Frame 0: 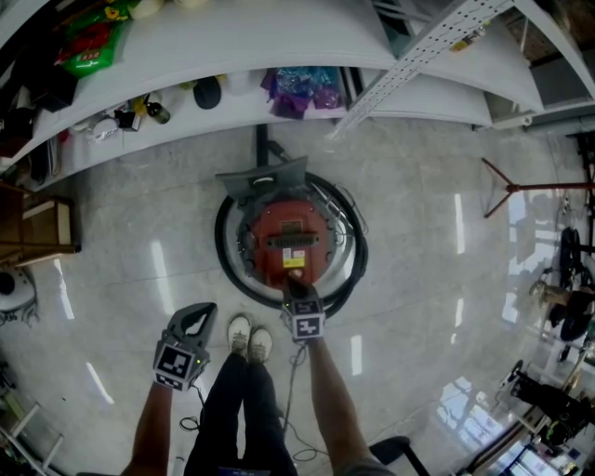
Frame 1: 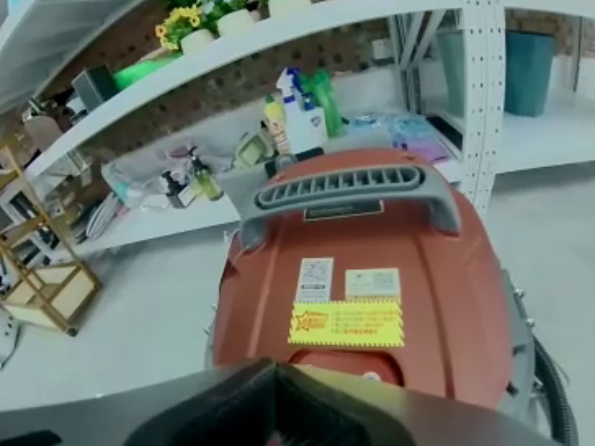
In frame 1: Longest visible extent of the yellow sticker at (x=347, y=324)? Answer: 0.063 metres
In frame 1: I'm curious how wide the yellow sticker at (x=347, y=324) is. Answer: 0.026 metres
